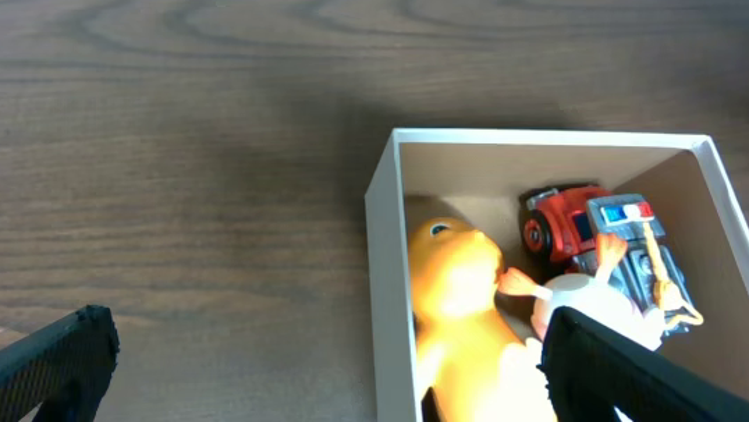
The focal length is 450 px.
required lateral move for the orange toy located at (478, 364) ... right
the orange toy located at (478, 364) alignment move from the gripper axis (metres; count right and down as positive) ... 0.08, 0.11
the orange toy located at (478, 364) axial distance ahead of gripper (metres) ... 0.09
